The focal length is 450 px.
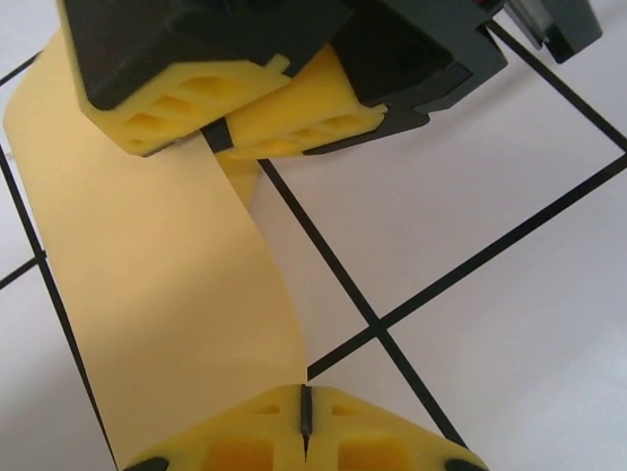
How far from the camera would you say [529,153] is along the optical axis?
15.3 cm

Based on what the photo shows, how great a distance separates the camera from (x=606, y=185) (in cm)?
14.5

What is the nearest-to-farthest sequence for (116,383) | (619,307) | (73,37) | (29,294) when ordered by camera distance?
(73,37) → (619,307) → (116,383) → (29,294)

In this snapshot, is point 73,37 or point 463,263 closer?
point 73,37

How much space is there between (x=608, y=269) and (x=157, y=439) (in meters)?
0.154

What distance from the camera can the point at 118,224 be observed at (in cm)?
15.9

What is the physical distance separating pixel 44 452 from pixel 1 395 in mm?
30

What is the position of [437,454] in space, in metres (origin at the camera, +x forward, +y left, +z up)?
(0.065, -0.018, -0.032)

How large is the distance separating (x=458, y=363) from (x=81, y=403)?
133 mm

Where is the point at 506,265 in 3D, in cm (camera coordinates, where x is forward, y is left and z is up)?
(14.3, -6.2, -1.0)

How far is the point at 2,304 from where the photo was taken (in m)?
0.178

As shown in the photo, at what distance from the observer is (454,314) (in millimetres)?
142

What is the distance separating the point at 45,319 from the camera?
17.2 centimetres

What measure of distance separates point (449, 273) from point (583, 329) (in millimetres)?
41

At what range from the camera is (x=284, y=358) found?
0.481 feet

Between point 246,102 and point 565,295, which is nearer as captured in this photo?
point 246,102

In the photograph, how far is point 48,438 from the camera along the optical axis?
0.157 m

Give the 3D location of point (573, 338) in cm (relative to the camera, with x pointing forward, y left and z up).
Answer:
(13.3, -7.7, -3.1)

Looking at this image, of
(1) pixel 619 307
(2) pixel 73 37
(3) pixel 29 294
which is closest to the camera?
(2) pixel 73 37

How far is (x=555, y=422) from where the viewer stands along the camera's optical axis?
0.128 meters

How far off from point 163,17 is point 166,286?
0.352 feet

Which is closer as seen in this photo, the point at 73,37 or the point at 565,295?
the point at 73,37

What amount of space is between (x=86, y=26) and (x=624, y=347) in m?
0.158
